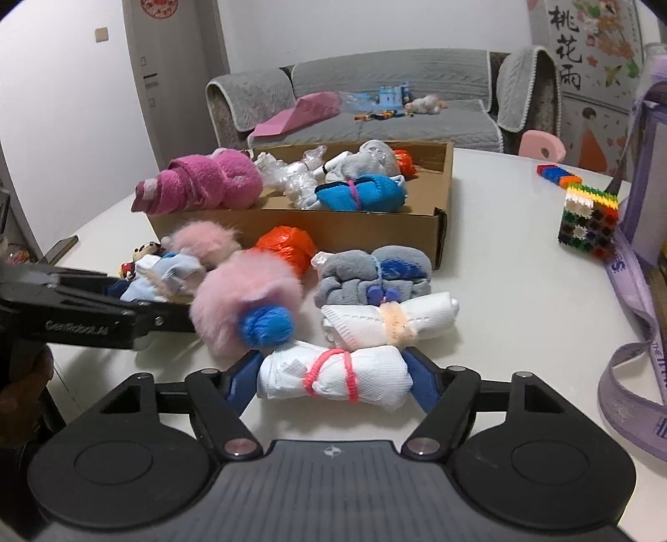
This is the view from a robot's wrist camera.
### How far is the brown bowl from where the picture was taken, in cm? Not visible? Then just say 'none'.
none

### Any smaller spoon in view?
No

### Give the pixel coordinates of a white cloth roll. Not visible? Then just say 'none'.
x=333, y=377

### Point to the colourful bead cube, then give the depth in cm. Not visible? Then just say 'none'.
x=590, y=221, 18.9 centimetres

